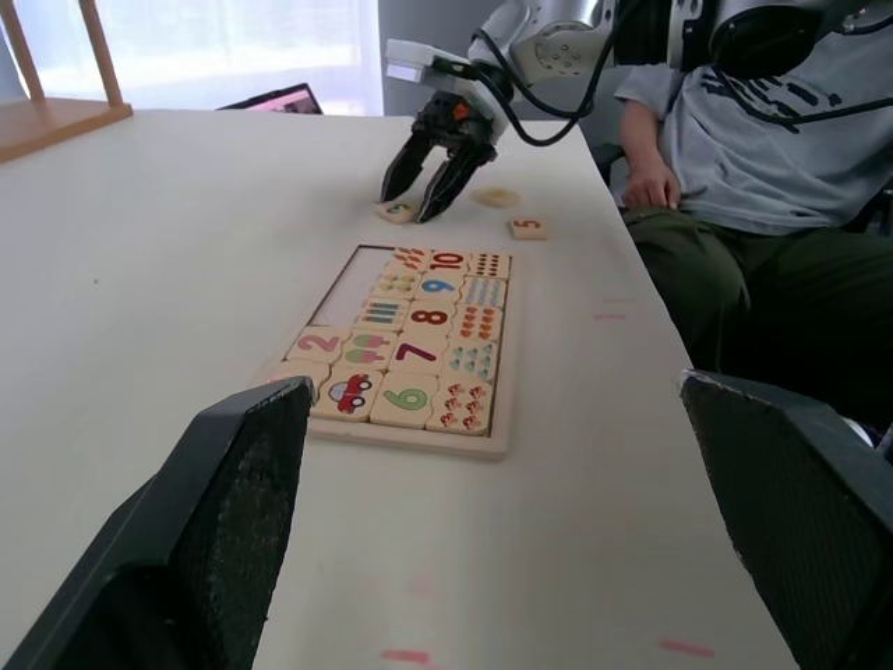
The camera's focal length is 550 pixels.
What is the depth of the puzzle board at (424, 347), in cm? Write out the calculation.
Physical size ≈ 12.0 cm
Edge pixels: (295, 335), (514, 357)
Apparent size = √((514 - 295)² + (357 - 335)²) = 220 px
Depth = focal length · physical size / apparent size = 550 · 12.0 / 220 = 30.0 cm
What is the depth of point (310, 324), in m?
0.32
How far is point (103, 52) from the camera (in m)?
0.68
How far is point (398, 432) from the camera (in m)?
0.24
